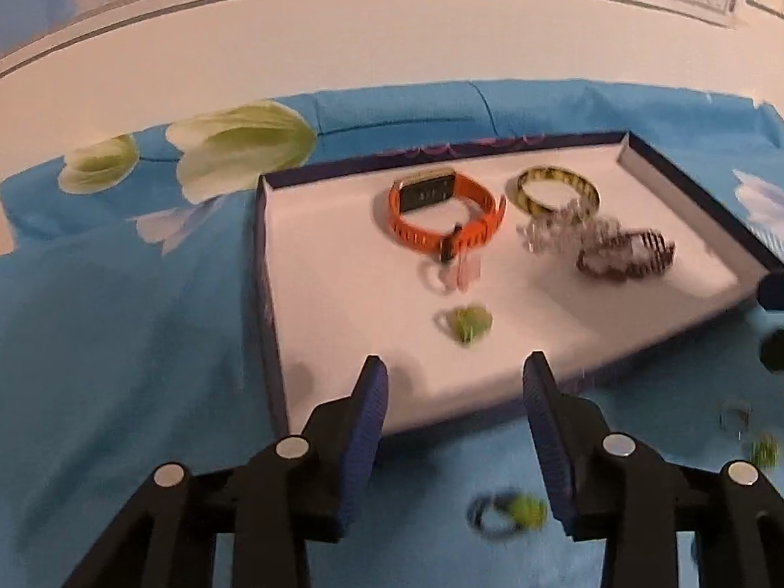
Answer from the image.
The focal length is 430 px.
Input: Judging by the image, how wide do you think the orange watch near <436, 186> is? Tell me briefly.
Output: Best guess: 6.7 cm.
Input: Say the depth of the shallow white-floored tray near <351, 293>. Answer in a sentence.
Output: The shallow white-floored tray near <351, 293> sits about 21.9 cm away.
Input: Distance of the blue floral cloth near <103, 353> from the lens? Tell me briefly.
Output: Somewhere near 16.6 cm.
